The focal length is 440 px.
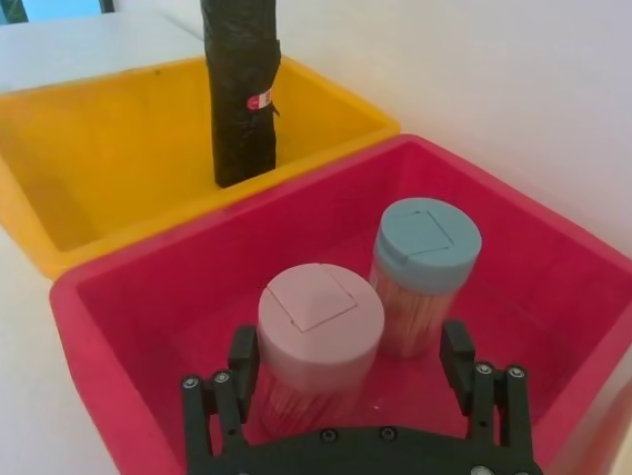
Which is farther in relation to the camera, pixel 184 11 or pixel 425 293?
pixel 184 11

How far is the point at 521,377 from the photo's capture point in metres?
0.141

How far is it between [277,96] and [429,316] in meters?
0.252

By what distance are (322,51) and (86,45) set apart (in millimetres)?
306

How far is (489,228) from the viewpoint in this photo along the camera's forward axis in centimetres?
27.0

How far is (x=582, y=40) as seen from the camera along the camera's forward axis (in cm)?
24.9

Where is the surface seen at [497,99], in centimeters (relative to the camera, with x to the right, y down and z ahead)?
(12.8, -9.8, 30.4)

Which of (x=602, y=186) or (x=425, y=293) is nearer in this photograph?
(x=425, y=293)

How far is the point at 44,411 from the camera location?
8.38 inches

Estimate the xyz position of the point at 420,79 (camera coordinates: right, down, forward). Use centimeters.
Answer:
(8.3, -12.6, 34.3)

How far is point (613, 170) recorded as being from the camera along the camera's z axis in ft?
0.871

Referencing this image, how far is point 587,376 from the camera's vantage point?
0.554ft

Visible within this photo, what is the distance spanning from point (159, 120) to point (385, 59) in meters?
0.191

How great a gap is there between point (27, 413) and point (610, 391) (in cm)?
30.6

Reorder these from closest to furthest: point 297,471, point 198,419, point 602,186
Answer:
1. point 297,471
2. point 198,419
3. point 602,186

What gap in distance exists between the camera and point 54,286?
182 millimetres

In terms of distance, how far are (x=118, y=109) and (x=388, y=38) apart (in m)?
0.217

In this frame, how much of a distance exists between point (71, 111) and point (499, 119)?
305mm

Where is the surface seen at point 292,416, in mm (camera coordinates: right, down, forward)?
(-9, 73, 178)

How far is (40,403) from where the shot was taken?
0.215m

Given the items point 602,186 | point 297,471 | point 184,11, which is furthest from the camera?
point 184,11

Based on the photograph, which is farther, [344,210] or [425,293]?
[344,210]

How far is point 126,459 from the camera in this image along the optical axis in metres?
0.138
